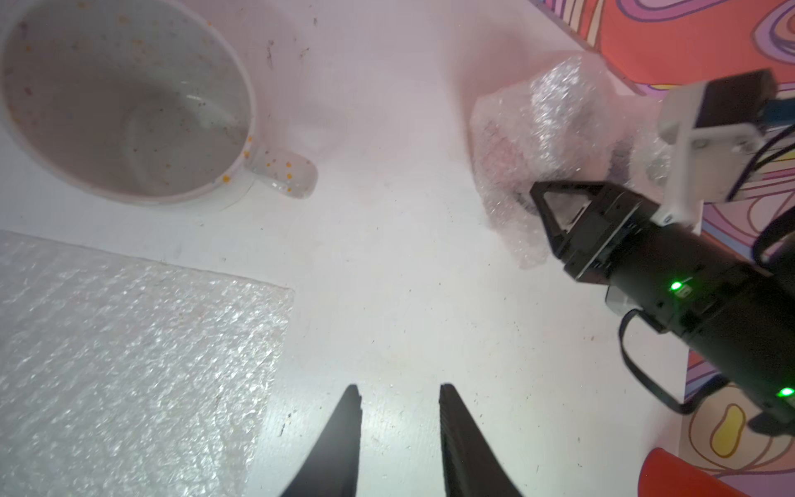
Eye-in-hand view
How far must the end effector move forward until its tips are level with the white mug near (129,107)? Around 14.1cm.
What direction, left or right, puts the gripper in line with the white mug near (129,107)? Left.
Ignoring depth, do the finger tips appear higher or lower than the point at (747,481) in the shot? Higher.
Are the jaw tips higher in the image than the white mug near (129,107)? No.
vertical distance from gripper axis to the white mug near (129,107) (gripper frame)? Up 8.1cm.
